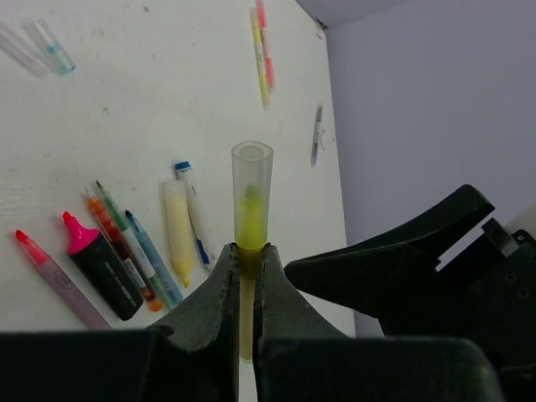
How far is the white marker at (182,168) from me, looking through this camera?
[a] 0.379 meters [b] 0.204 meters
a
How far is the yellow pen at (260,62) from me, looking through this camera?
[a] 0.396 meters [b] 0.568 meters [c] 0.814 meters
b
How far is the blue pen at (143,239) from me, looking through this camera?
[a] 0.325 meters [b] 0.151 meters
a
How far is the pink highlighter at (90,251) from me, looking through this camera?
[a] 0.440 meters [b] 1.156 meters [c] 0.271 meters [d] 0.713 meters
c
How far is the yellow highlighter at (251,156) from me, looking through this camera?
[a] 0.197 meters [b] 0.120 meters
b
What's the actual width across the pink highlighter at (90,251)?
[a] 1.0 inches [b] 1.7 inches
a
